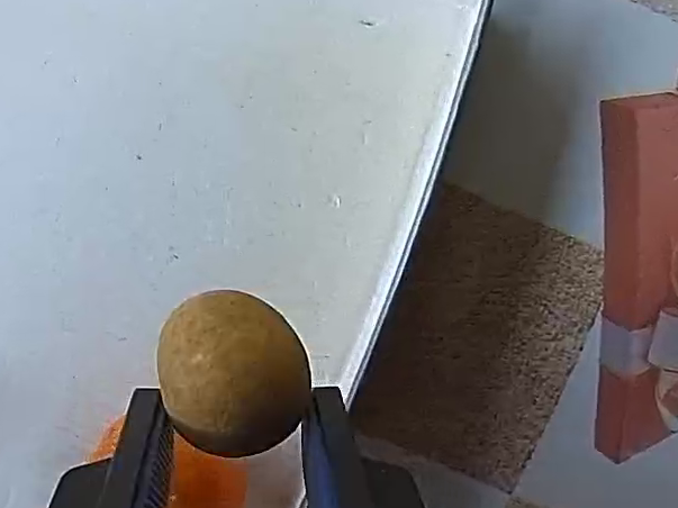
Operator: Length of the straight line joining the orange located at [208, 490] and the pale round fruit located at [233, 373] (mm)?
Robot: roughly 53 millimetres
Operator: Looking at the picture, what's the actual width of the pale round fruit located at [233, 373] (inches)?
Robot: roughly 0.9 inches
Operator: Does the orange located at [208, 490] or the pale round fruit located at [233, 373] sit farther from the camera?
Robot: the orange
